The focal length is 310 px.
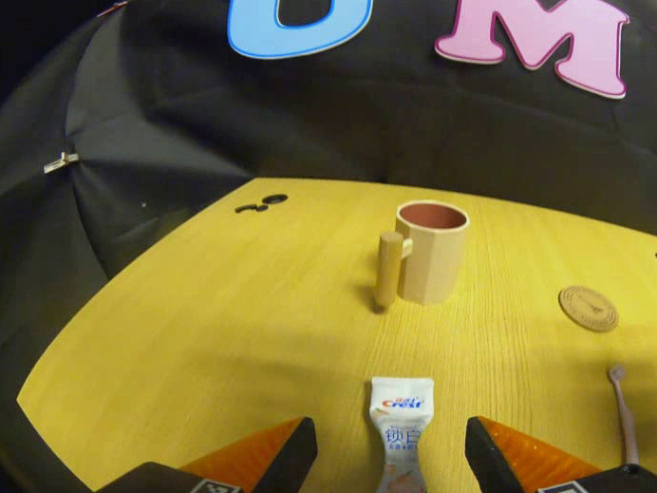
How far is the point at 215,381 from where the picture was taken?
0.239 m

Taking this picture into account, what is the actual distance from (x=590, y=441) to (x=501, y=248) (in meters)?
0.326

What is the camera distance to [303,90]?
20.74 inches

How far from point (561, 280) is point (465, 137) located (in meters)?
0.337

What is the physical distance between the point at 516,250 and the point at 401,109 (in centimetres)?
34.5

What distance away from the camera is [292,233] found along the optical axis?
470 mm

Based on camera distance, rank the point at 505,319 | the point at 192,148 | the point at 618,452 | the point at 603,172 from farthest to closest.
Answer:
the point at 192,148 > the point at 603,172 > the point at 505,319 > the point at 618,452

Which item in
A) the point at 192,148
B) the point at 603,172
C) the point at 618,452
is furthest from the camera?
the point at 192,148

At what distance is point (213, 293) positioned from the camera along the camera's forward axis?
1.159 feet

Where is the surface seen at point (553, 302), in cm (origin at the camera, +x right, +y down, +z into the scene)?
(26.8, 6.9, 28.5)

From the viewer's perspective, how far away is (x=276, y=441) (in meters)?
0.107

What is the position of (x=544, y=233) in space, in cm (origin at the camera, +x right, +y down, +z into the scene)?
(36.7, -4.0, 43.0)

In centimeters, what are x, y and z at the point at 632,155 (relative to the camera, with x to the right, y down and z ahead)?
(54.9, -24.1, 33.4)

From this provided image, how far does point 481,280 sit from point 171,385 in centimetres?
37.1

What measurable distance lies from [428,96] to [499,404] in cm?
52.9

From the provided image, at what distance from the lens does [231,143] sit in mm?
656

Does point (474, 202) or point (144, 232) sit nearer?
point (474, 202)

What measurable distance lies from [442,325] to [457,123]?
41.6cm

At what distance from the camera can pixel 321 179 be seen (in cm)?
67.5

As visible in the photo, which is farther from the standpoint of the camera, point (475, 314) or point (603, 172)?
point (603, 172)

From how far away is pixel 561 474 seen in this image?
51mm

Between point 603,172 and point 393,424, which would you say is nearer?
point 393,424

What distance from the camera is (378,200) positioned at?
561 mm
